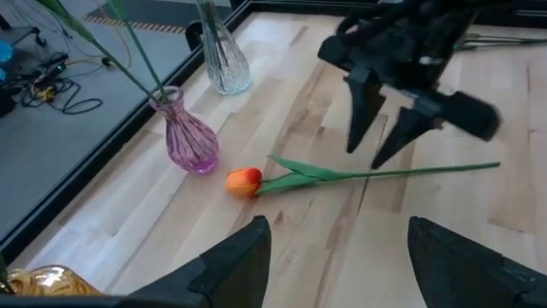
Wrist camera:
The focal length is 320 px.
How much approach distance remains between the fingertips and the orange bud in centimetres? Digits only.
24.6
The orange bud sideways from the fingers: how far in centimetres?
9.0 to the left
